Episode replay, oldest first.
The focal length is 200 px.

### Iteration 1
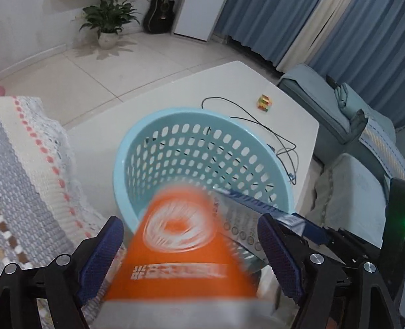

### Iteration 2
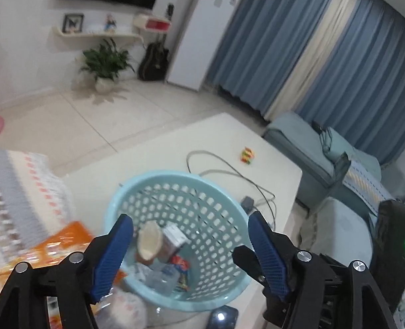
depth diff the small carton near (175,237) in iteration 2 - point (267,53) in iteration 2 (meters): -1.749
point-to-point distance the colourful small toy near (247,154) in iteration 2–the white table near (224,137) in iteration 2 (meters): 0.183
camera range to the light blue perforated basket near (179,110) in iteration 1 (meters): 0.323
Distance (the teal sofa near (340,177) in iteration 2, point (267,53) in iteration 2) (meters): 1.750
